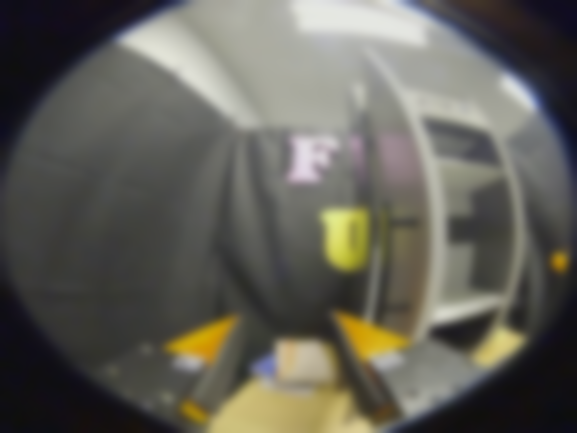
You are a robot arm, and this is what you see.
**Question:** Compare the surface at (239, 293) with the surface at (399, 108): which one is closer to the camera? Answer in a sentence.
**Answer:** In the comparison between the surface at (239, 293) and the surface at (399, 108), the closer to the camera is the surface at (399, 108).

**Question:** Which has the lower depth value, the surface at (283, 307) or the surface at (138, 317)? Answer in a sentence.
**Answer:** Looking at the surface at (283, 307) and the surface at (138, 317), what sits nearer the lens is the surface at (138, 317).

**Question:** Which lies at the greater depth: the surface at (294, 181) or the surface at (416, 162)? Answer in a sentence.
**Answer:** Of the surface at (294, 181) and the surface at (416, 162), the one sitting further away is the surface at (294, 181).

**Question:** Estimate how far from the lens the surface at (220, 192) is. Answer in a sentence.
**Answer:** Relative to the camera, the surface at (220, 192) sits at a depth of 98.2cm.

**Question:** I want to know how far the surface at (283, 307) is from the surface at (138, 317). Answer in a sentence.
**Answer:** Going straight from the surface at (283, 307) to the surface at (138, 317) covers 64.9cm.

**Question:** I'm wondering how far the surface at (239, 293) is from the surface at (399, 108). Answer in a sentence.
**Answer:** The Euclidean distance from the surface at (399, 108) to the surface at (239, 293) measures 96.8cm.

